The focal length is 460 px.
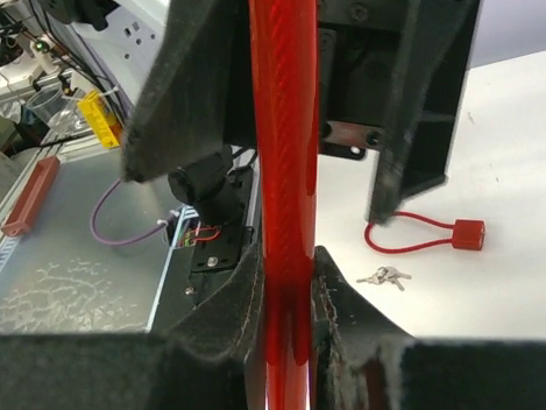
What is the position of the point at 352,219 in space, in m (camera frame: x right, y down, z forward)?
(0.104, 0.019, 0.598)

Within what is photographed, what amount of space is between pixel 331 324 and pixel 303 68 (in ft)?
0.166

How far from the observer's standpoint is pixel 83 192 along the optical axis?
877 millimetres

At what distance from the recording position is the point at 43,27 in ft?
2.621

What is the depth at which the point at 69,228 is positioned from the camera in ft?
2.656

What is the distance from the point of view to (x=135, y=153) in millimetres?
113

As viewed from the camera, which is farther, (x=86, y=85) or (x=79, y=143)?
(x=86, y=85)

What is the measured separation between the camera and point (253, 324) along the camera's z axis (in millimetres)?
82

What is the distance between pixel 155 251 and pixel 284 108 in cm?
62.7

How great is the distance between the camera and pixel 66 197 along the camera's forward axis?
2.911ft

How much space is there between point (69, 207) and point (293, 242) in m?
0.842

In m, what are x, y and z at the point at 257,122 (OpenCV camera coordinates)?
(-0.003, -0.018, 0.100)

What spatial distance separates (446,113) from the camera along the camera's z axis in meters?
0.157

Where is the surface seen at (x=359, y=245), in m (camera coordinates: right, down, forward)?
(0.108, 0.050, 0.566)

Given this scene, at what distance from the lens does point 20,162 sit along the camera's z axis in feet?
8.758

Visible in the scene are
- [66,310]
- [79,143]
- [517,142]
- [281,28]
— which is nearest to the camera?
[281,28]

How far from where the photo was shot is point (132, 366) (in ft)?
0.111

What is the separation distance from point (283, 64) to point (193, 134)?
60 mm

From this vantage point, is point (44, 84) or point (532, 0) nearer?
point (532, 0)

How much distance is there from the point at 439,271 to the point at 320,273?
43.0 cm

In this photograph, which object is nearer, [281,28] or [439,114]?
[281,28]

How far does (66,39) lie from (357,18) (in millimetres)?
797

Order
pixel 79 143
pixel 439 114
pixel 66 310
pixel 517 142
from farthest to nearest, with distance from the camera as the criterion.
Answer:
pixel 79 143 → pixel 66 310 → pixel 517 142 → pixel 439 114
